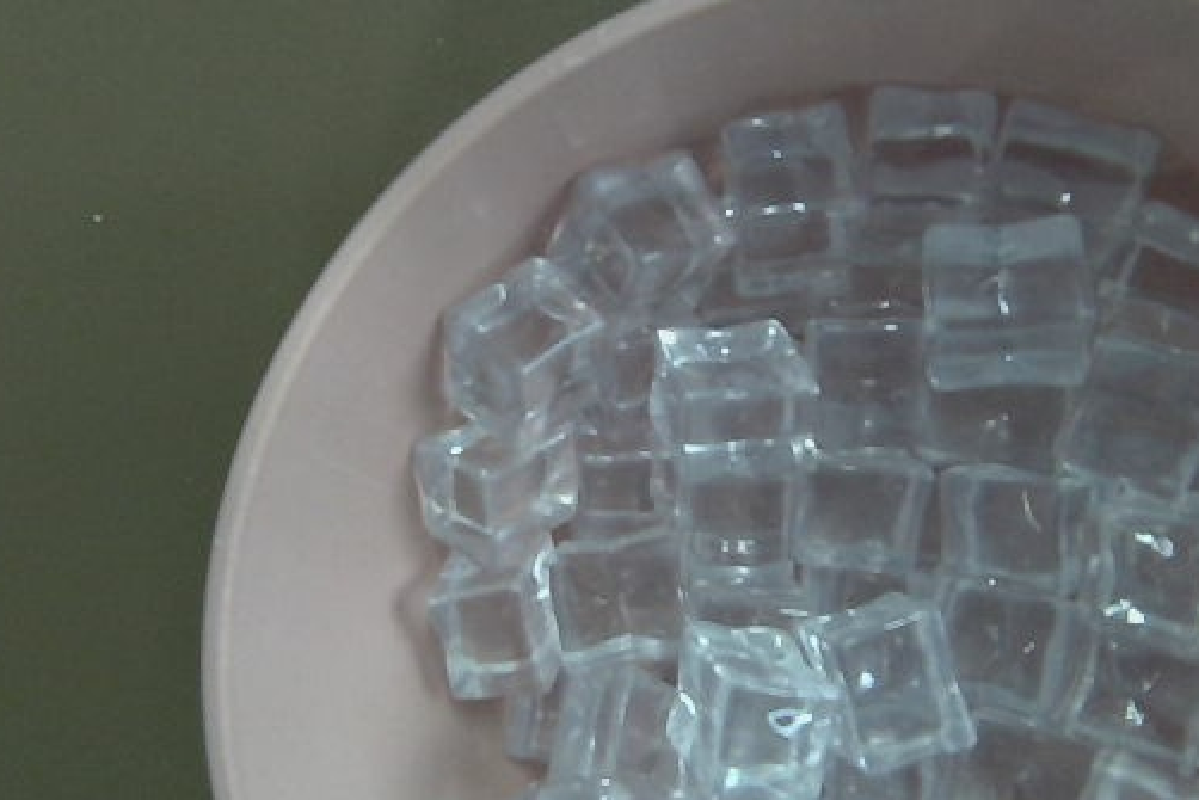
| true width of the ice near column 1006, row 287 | 25 mm |
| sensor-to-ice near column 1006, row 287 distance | 177 mm |
